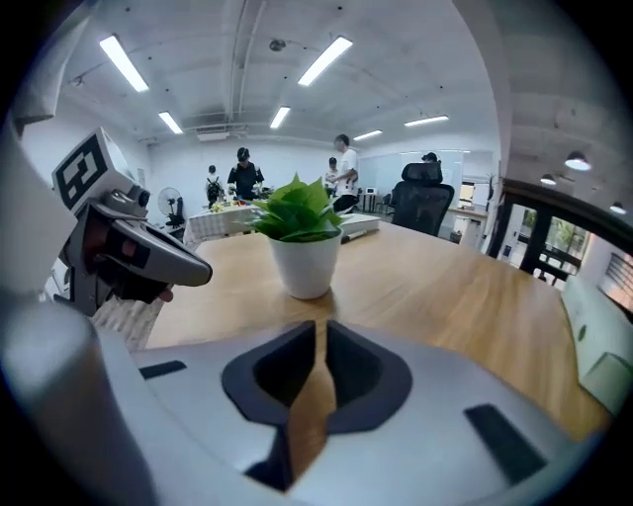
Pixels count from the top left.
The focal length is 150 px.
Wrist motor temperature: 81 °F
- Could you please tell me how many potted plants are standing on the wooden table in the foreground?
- There is one potted plant on the wooden table.
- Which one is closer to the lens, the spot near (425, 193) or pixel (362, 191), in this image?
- the spot near (425, 193)
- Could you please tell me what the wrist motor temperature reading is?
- 81 °F
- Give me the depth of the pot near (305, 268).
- 0.19 metres
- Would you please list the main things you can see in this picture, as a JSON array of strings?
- ["potted plant", "wooden table", "black chair", "people", "standing fan", "ceiling lights", "gripper", "glass doors"]
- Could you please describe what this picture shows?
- A wide-angle view over a gripper shows a green plant in a white container on a wooden table, with several people and a black chair in a bright room behind it.
